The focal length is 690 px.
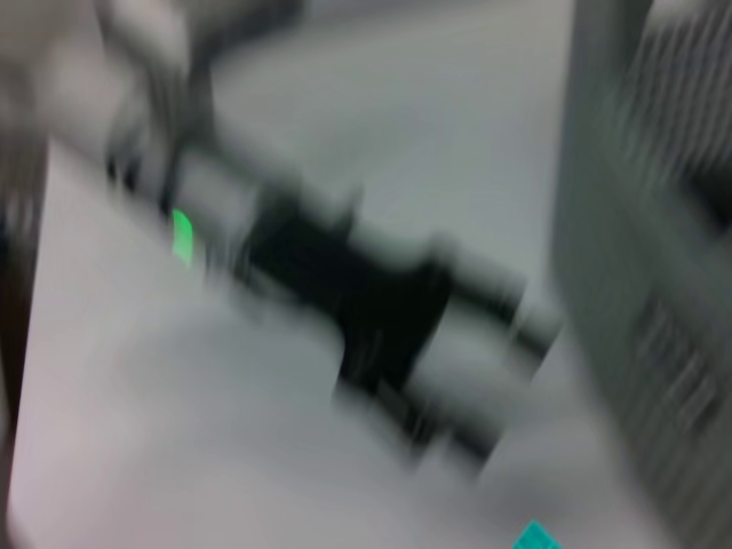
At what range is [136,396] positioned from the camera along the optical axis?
1.348 feet

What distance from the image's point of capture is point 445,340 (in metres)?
0.410

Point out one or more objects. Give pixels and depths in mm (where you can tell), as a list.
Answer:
- block (534,535)
- bin wall (652,229): 276 mm

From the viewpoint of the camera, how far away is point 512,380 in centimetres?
39.0

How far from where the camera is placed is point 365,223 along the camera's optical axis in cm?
47.1

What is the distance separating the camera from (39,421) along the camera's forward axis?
40.9 cm

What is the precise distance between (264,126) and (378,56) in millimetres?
116

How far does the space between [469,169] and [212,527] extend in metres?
0.286

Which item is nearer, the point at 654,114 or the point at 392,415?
the point at 392,415

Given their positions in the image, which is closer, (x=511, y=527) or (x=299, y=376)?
(x=511, y=527)

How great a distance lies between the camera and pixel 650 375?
31.0 centimetres

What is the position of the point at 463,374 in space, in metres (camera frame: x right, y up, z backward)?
(0.052, -0.056, -0.395)

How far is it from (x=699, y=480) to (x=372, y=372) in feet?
0.474

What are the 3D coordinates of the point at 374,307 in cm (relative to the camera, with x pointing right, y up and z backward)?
(0.1, -1.3, -28.6)

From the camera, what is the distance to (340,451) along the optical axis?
0.376 m

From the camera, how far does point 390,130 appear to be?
20.57 inches

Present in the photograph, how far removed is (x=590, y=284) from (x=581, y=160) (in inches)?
2.53

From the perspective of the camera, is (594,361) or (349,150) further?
(349,150)
